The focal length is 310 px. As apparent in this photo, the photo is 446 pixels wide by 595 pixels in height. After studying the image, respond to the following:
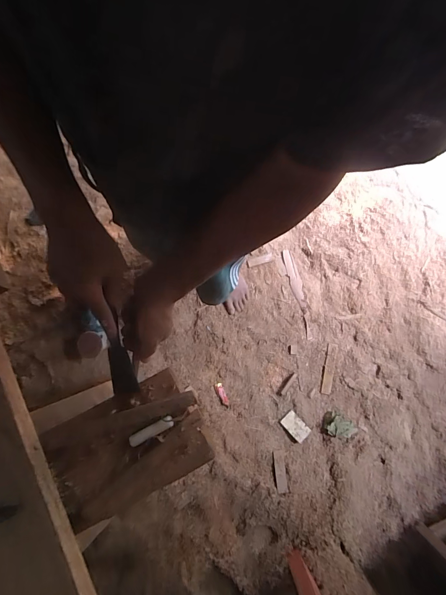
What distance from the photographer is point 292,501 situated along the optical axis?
3.147ft

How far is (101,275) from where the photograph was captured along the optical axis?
1.227 feet

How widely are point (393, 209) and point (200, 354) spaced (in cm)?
96.4

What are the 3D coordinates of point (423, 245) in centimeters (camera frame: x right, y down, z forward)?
(79.1, -20.5, 123.9)

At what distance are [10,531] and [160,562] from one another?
688mm

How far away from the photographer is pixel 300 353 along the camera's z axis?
3.841 feet

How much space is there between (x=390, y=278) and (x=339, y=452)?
2.203ft

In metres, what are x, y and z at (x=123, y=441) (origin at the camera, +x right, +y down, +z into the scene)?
(-0.151, 0.218, 0.476)

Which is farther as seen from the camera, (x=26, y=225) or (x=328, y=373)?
(x=26, y=225)

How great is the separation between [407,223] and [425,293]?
0.944 feet

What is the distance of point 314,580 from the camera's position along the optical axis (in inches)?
32.01

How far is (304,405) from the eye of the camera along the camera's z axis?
1096mm

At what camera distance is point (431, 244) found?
1.244 m

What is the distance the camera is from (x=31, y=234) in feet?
4.282

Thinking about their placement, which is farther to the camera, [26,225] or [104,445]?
[26,225]

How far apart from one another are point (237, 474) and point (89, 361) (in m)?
0.671

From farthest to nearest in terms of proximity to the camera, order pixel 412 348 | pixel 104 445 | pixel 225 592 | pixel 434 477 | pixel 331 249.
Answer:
pixel 331 249, pixel 412 348, pixel 434 477, pixel 225 592, pixel 104 445

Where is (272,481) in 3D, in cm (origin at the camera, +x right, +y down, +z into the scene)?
(15.4, 57.8, 98.8)

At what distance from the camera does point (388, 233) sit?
1.269 m

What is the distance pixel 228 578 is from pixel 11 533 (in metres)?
0.753

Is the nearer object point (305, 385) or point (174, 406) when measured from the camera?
point (174, 406)

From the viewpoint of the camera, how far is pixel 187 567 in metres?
0.916

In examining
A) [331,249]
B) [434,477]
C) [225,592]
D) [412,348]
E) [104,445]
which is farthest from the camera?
[331,249]
